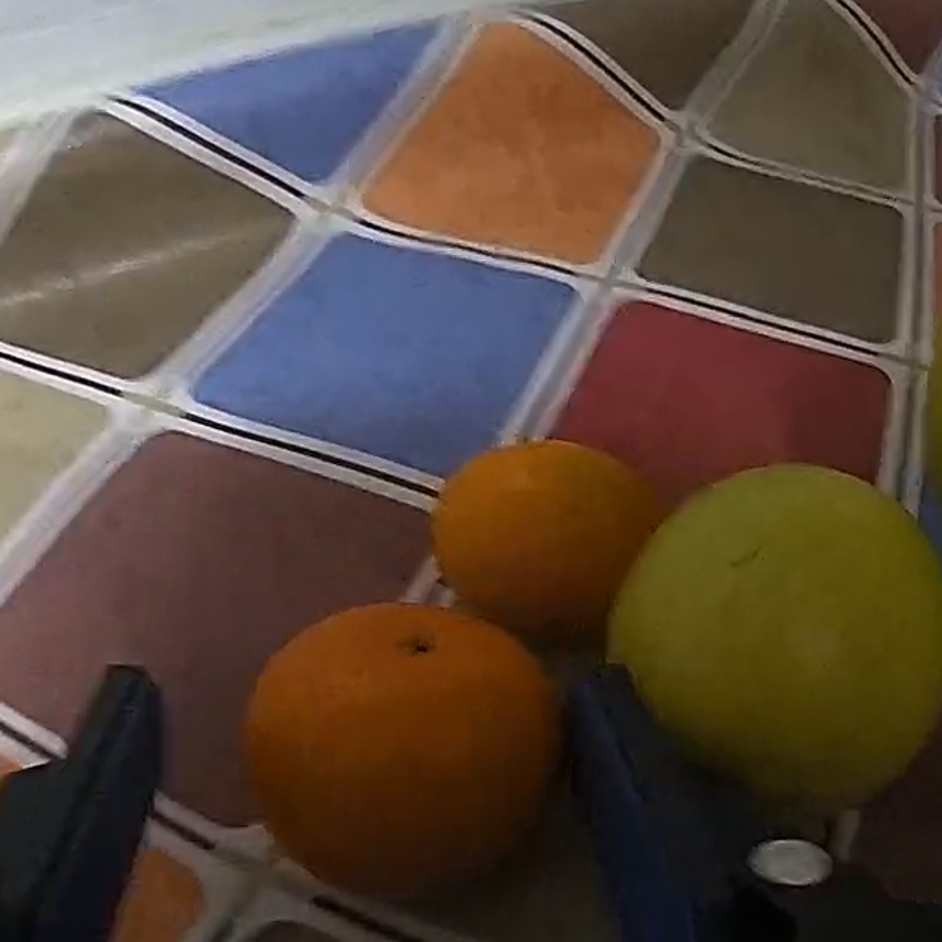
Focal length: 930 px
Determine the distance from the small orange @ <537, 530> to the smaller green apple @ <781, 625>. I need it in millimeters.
46
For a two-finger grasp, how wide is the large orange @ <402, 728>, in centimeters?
3.8
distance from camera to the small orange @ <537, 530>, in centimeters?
13.6
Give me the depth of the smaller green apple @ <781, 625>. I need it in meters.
0.096
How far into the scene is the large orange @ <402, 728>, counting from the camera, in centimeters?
10.3
